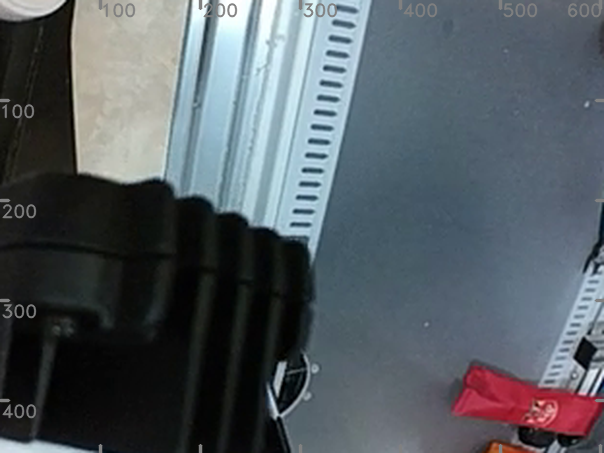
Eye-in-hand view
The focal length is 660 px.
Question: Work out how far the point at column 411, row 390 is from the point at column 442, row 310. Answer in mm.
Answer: Approximately 93 mm.

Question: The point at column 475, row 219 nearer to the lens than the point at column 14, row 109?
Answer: No.

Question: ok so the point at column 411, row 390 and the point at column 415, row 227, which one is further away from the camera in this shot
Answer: The point at column 411, row 390.

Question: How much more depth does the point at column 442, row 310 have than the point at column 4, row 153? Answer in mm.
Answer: Approximately 489 mm.

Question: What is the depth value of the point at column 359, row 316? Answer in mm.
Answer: Approximately 575 mm.

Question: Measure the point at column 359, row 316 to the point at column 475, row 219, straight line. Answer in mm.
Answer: Approximately 135 mm.

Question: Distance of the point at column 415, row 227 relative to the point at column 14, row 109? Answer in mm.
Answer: Approximately 460 mm.

